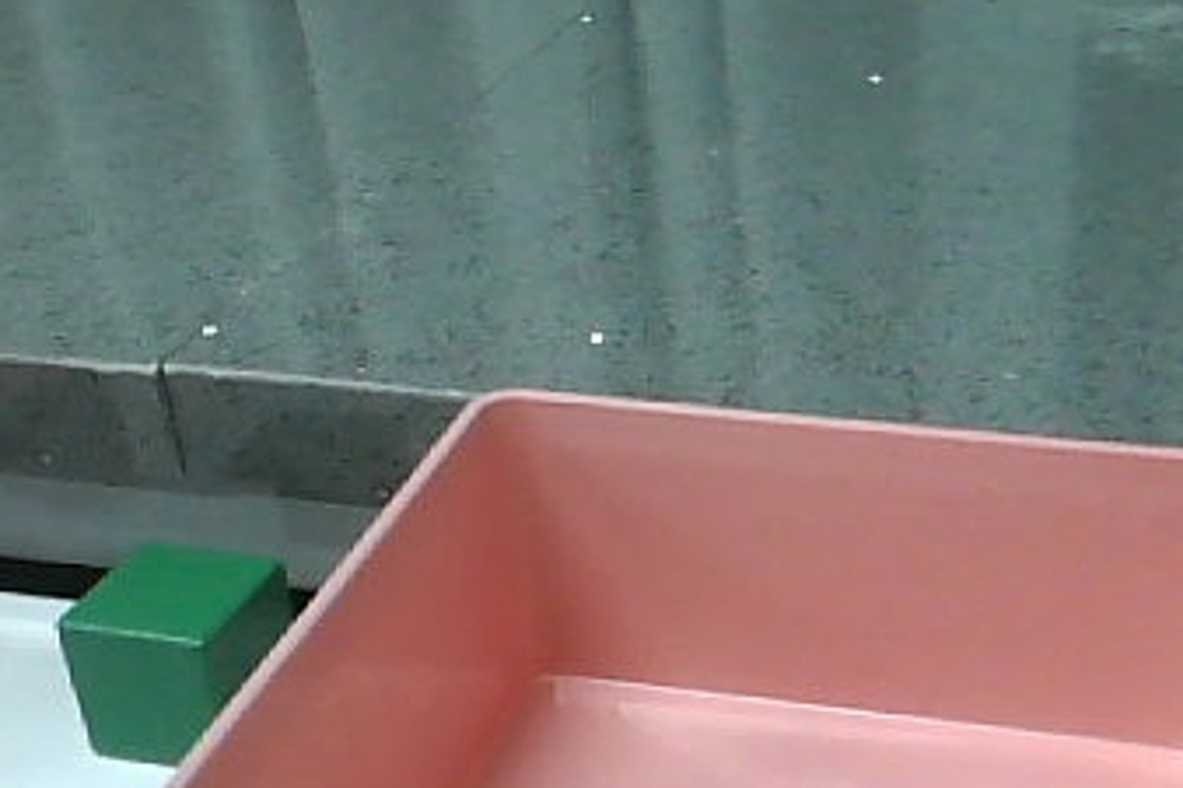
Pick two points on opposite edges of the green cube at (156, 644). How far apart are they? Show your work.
Real size ≈ 6.7 cm
Edge pixels: (87, 731), (227, 556)
Apparent size = sqrt((227 - 87)^2 + (731 - 556)^2) = 224 px
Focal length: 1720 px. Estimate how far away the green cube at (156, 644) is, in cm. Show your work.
Distance from the camera = focal length * real size / apparent size = 1720 * 6.7 / 224 = 51.4 cm
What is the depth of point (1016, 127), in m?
0.763
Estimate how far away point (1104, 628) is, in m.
0.520
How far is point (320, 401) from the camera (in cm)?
54.0
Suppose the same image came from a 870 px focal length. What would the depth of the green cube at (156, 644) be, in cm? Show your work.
Distance from the camera = focal length * real size / apparent size = 870 * 6.7 / 224 = 26.0 cm
